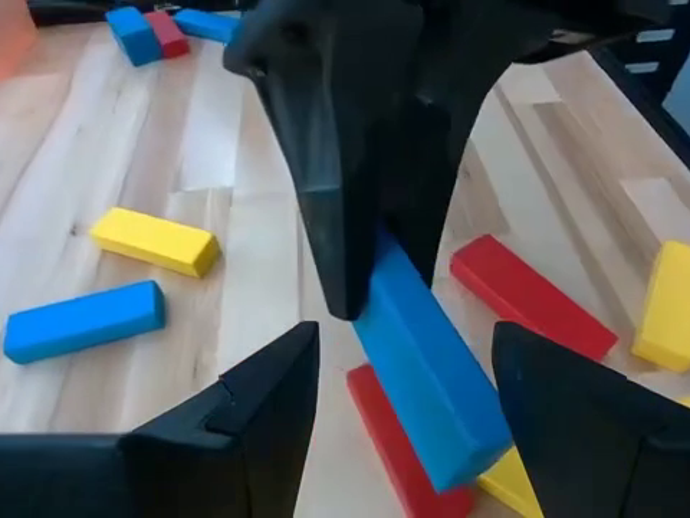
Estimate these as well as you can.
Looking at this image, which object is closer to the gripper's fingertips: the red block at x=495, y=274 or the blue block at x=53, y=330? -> The red block
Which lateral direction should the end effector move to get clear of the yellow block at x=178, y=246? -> Right
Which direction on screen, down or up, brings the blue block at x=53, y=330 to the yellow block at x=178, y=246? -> Up
